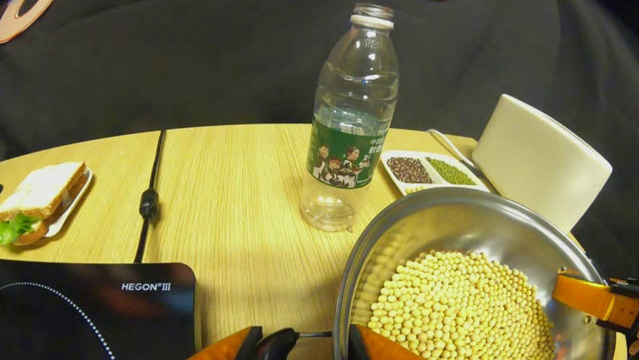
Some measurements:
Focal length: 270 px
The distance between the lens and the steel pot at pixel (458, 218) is 183 millimeters.
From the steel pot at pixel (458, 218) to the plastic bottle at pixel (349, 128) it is 112 millimeters.
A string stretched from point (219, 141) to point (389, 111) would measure 274 millimeters.
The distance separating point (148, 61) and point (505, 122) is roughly 576 millimeters.
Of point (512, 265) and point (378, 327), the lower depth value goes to point (378, 327).
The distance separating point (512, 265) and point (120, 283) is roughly 306 millimeters.
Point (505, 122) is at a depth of 317 millimeters.
